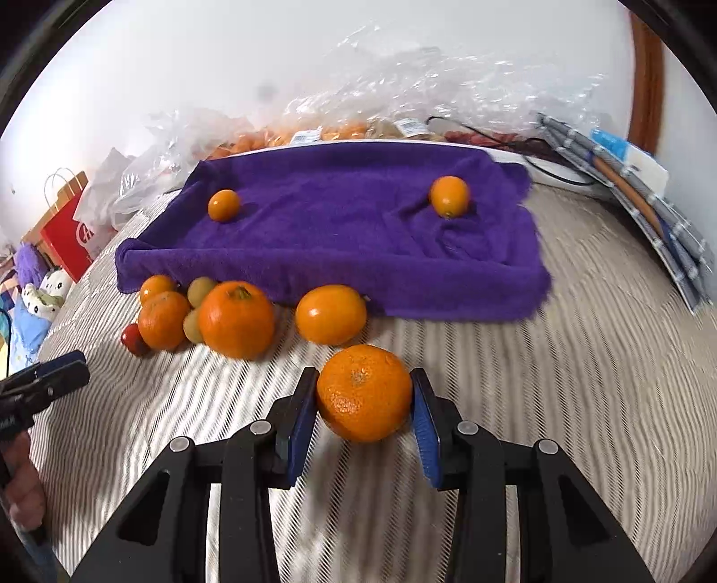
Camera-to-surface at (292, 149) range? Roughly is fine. 29 centimetres
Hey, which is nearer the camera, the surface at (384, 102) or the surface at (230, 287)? the surface at (230, 287)
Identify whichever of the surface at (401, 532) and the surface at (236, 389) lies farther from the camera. the surface at (236, 389)
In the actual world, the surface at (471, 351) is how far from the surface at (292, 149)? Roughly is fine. 30 centimetres
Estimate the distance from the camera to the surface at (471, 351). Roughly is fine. 14 centimetres
